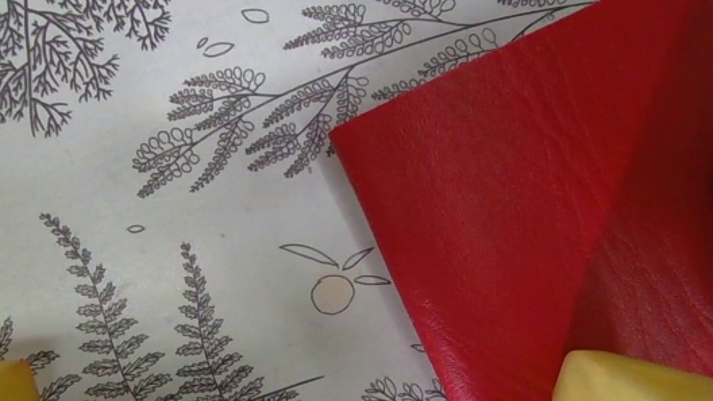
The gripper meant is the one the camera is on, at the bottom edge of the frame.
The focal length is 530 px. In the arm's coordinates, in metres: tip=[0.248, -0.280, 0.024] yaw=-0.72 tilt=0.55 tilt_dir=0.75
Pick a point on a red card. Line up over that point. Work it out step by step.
Red card: at (534, 188)
Going straight down, the gripper lands at: (295, 369)
Gap right in the image ≈ 0.043 m
Gap up in the image ≈ 0.033 m
Image right, in the arm's axes = (cos(yaw), sin(yaw)) = (cos(-0.72), sin(-0.72)) = (0.752, -0.659)
Image up, in the arm's axes = (-sin(yaw), cos(yaw)) = (0.659, 0.752)
Move = gap right × image right + gap up × image up = 0.043 × (0.752, -0.659) + 0.033 × (0.659, 0.752) = (0.054, -0.004) m
New position = tip + move = (0.248, -0.280) + (0.054, -0.004) = (0.302, -0.284) m
Distance to move = √(0.054² + (-0.004)²) = 0.054 m
Lined up before the move (within 0.02 m)? 0.054 ≥ 0.02, so no
